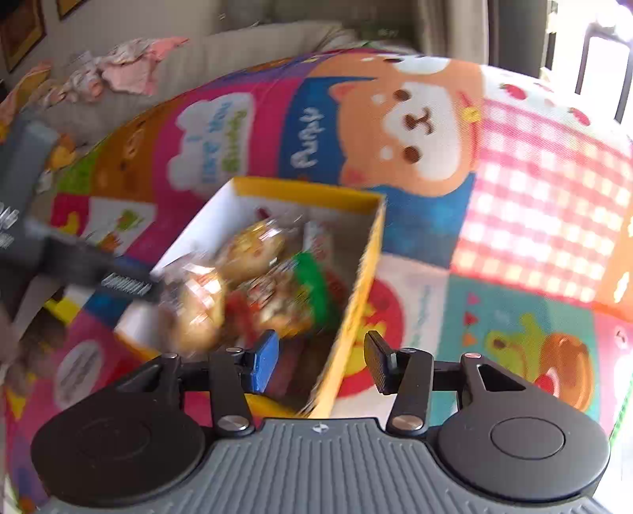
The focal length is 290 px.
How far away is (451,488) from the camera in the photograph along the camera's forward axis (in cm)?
3.7

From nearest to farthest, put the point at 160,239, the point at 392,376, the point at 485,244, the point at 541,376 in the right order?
1. the point at 392,376
2. the point at 541,376
3. the point at 485,244
4. the point at 160,239

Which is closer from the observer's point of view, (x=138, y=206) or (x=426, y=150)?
(x=426, y=150)

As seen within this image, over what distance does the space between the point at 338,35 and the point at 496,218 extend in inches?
26.01

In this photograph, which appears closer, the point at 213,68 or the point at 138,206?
the point at 138,206

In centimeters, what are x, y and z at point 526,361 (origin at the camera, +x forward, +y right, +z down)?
(21.6, 18.8, 8.4)

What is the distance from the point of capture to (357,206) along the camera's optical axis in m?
0.262

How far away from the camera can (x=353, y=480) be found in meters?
0.041

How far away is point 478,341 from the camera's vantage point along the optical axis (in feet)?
0.774

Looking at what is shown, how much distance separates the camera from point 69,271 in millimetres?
113

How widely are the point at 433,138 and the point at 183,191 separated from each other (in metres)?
0.303

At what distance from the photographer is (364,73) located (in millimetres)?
253

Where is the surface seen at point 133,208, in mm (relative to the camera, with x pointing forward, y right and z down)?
(385, -294, -95)

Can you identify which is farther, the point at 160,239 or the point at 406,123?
the point at 160,239

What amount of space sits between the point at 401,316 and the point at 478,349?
0.078m

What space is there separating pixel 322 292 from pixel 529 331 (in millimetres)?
206

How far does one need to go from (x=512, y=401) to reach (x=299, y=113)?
0.297 meters

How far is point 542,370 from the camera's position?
0.207 meters

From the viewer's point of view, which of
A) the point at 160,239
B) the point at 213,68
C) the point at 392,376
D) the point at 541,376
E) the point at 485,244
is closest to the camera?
the point at 392,376

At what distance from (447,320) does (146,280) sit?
24.7cm

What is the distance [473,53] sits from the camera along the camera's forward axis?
0.455 metres

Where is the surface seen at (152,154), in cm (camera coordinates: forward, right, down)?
(34.3, -23.9, -16.3)

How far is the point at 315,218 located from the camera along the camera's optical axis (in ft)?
0.921
